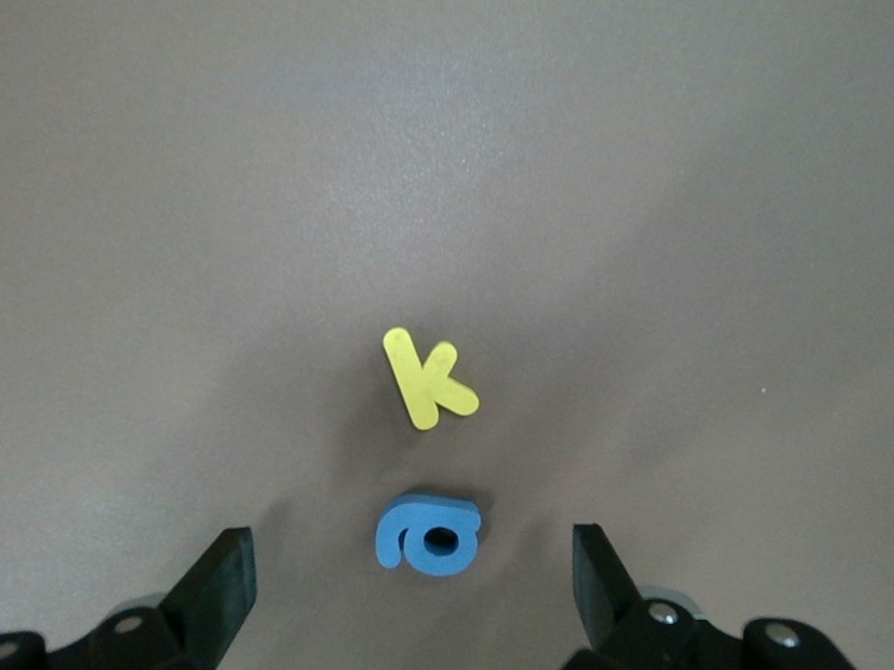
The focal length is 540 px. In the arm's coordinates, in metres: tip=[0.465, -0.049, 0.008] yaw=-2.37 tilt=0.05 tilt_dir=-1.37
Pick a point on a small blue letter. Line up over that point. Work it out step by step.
Small blue letter: at (429, 529)
Where the gripper would land: (415, 521)
Offset right in the image ~ 0.004 m
Offset up in the image ~ -0.003 m
Image right, in the arm's axes = (cos(yaw), sin(yaw)) = (cos(-2.37), sin(-2.37)) = (-0.717, -0.697)
Image up, in the arm's axes = (-sin(yaw), cos(yaw)) = (0.697, -0.717)
Move = offset right * image right + offset up * image up = 0.004 * (-0.717, -0.697) + (-0.003) * (0.697, -0.717) = (-0.005, -0.001) m
New position = tip + move = (0.465, -0.049) + (-0.005, -0.001) = (0.460, -0.050) m
Distance to move = sqrt((-0.005)**2 + (-0.001)**2) = 0.005 m
Lined up already (within 0.02 m)? 0.005 < 0.02, so yes
